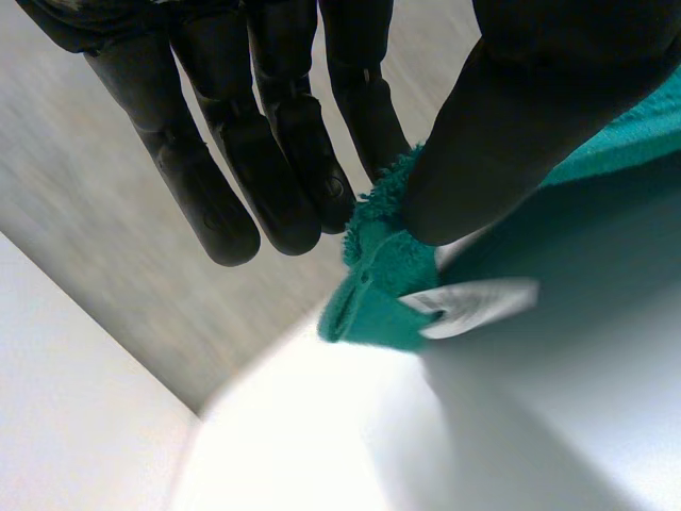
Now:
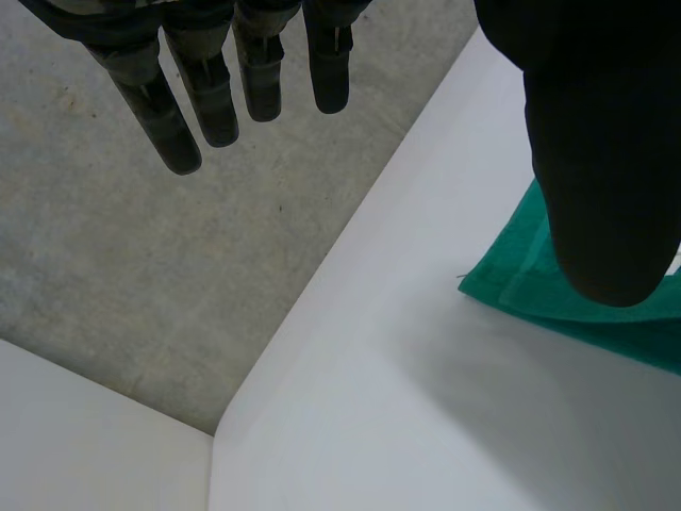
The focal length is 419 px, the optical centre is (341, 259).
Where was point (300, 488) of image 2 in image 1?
out of view
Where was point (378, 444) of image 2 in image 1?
out of view
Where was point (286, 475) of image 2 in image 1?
out of view
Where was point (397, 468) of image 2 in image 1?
out of view
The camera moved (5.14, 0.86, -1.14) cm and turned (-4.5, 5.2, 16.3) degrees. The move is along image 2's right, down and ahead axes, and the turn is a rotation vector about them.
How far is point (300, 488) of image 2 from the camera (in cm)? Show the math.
Same point in image 1: out of view, so can't triangulate
Depth ≈ 33.1 cm
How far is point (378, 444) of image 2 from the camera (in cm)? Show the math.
Same point in image 1: out of view, so can't triangulate
Depth ≈ 27.7 cm
